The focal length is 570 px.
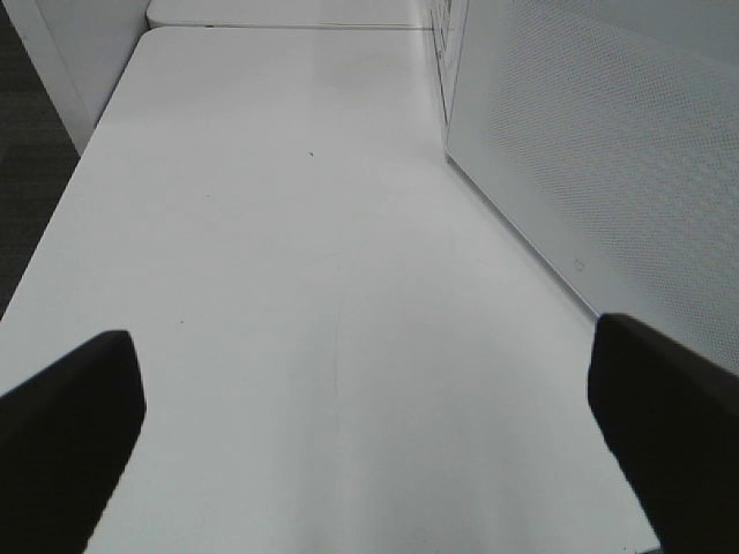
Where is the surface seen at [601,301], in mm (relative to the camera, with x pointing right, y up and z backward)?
(164, -35, -403)

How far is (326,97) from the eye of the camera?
601 millimetres

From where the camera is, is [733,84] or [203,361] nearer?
[733,84]

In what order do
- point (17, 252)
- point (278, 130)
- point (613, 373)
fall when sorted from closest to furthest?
point (613, 373) < point (278, 130) < point (17, 252)

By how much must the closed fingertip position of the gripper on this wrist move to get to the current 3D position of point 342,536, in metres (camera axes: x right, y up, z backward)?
(-0.014, -0.128, -0.202)

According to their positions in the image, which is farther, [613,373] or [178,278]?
[178,278]

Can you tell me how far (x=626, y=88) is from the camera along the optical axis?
32.0 centimetres

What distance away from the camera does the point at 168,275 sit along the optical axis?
0.444 metres

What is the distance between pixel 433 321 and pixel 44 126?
168.6 centimetres

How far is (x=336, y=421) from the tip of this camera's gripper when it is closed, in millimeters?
259

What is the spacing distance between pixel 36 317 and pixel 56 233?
3.31 inches

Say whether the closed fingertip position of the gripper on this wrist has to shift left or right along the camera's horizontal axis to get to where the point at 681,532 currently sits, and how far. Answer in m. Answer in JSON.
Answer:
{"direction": "right", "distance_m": 0.051}

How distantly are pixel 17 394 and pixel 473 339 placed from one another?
13.61 inches

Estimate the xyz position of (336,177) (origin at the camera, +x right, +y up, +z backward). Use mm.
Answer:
(-28, 68, -521)

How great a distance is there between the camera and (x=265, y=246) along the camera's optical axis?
0.465 m

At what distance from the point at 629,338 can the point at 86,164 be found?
53.0cm

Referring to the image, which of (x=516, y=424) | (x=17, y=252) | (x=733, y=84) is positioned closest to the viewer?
(x=733, y=84)

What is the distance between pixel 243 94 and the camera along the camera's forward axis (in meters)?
0.603

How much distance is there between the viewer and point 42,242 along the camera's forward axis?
1.522 feet

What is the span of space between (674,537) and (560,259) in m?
0.348

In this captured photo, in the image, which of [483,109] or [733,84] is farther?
[483,109]

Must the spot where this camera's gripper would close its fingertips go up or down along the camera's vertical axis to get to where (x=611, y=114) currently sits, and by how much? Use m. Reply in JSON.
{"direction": "up", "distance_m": 0.112}

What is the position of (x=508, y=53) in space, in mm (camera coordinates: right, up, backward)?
(99, 139, -403)

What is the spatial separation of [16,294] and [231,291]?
6.24 inches

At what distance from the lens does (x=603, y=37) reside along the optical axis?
32.3 cm

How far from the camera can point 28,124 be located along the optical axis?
1714mm

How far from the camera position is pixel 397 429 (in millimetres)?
364
